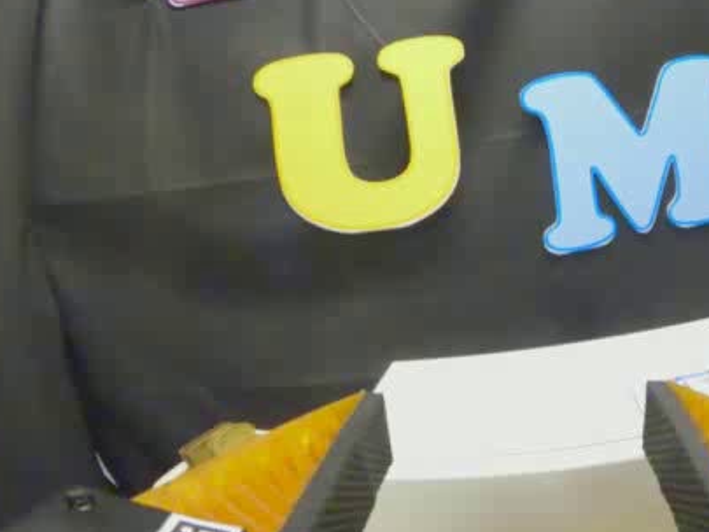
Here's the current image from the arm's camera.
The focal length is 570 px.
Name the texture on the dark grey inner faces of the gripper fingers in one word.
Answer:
Ridged
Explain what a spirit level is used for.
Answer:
A spirit level is used to check whether a surface is perfectly horizontal or vertical.
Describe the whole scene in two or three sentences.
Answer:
A dark, slightly wrinkled cloth fills most of the background, with a yellow U and a light blue M attached to it and part of a purple shape at the top edge. Below the cloth is a white surface with a beige area in front of it. The gripper's orange and dark grey fingers reach in from the bottom of the view.
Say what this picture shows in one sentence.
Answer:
A gripper with orange and dark grey fingers is in front of a dark cloth backdrop with a yellow letter U and a light blue letter M on it.
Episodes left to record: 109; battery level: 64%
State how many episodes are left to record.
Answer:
109 episodes
Which would the camera see as farther away: point (440, 133) or the point at pixel (526, 485)?
Answer:
point (440, 133)
